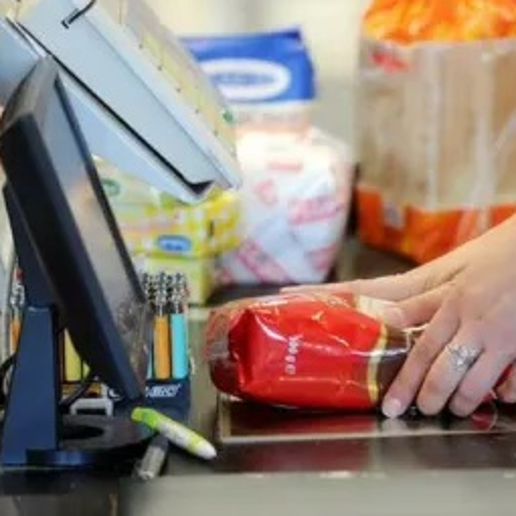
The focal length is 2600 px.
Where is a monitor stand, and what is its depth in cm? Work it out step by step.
Position in the image: (43, 387)
Endpoints: (5, 189), (77, 466)
Span in the image = sqrt((77 - 5)^2 + (466 - 189)^2) = 286 px
Real span ≈ 20.6 cm
Depth = focal length * real span / span in the image = 2600 * 20.6 / 286 = 187.3 cm
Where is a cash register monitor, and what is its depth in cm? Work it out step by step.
Position in the image: (63, 274)
Endpoints: (47, 59), (79, 464)
Span in the image = sqrt((79 - 47)^2 + (464 - 59)^2) = 406 px
Real span ≈ 27.3 cm
Depth = focal length * real span / span in the image = 2600 * 27.3 / 406 = 174.8 cm
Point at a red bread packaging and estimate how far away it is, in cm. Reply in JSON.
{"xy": [318, 351], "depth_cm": 194.7}
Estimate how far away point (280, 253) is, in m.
2.548
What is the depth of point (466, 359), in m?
1.942
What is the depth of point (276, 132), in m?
2.655
